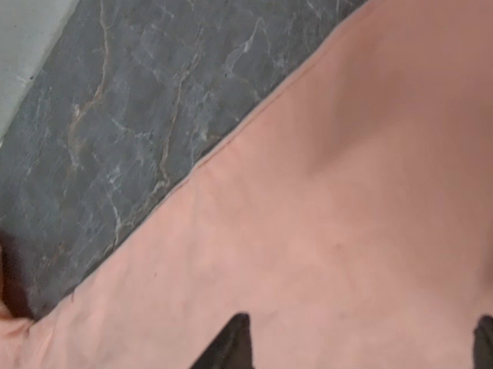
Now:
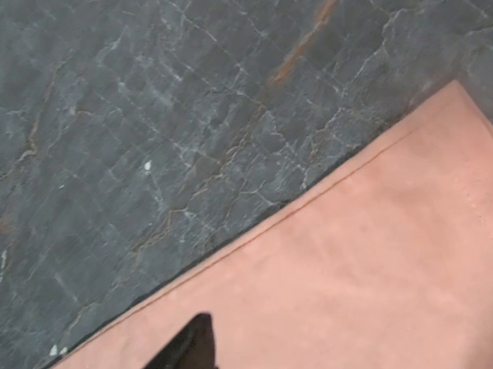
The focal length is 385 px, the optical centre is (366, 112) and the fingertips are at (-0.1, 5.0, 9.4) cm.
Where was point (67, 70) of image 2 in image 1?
[193, 82]
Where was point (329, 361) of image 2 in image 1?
out of view
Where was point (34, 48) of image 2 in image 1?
[155, 56]
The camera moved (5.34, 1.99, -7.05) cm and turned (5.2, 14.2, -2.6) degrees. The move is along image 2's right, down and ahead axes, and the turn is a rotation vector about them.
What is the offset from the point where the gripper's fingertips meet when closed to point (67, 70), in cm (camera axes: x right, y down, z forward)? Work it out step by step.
Same point in image 1: (193, 82)
Lens distortion: small
Corrected for the turn = (193, 82) rotated by (-5.2, -14.2, 2.6) degrees = (63, 104)
Parallax in y = 104 − 70 = 34 px
Pixels from centre = 104 − 112 = -8 px
Depth = (focal length × move down − pixels from centre × move ahead) ÷ parallax = (385 × 1.99 − (-8) × (-7.05)) ÷ 34 = (766.15 − 56.4) ÷ 34 = 709.75 ÷ 34 = 20.9 cm
Right of the camera = (x − centre x) × depth ÷ focal length = (67 − 366) × 20.9 ÷ 385 = -16.2 cm
Down from the camera = (y − centre y) × depth ÷ focal length = (70 − 112) × 20.9 ÷ 385 = -2.3 cm
Offset = (right, down, depth) − fingertips = (-16.2, -2.3, 20.9) − (-0.1, 5.0, 9.4) = (-16.1, -7.3, 11.5) cm
Is that point where the fingertips would close? no
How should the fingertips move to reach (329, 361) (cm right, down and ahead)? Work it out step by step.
Same point in image 1: out of view, so can't triangulate
Depth by eye ≈ 16.7 cm
Right of the camera ≈ -1.6 cm
Down from the camera ≈ 10.1 cm
Offset = (right, down, depth) − fingertips = (-1.6, 10.1, 16.7) − (-0.1, 5.0, 9.4) = (-1.5, 5.1, 7.3) cm
Is that point where the fingertips would close? no
